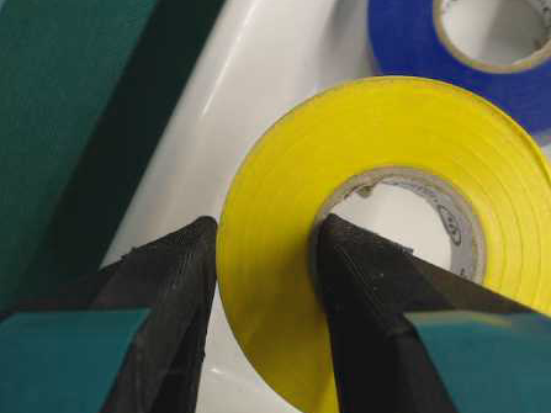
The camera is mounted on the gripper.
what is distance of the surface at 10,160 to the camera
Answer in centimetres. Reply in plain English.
25.1 cm or so.

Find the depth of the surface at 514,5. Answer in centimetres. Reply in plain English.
The depth is 23.9 cm.

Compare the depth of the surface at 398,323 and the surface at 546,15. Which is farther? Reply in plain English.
The surface at 546,15 lies farther out.

